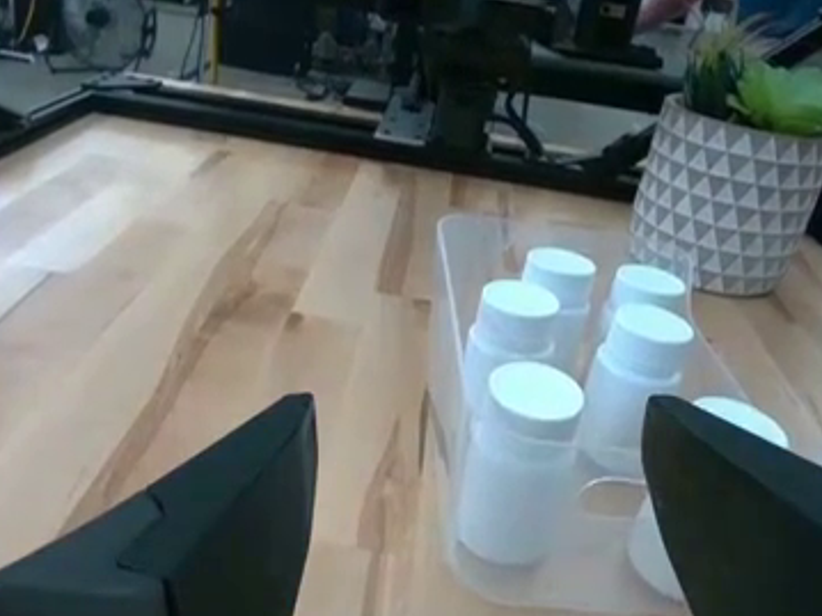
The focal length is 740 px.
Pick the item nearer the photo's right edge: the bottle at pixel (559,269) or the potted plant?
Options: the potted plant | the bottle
the potted plant

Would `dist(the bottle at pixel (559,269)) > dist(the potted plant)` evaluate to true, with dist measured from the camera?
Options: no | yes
no

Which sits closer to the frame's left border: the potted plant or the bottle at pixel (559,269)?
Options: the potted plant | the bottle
the bottle

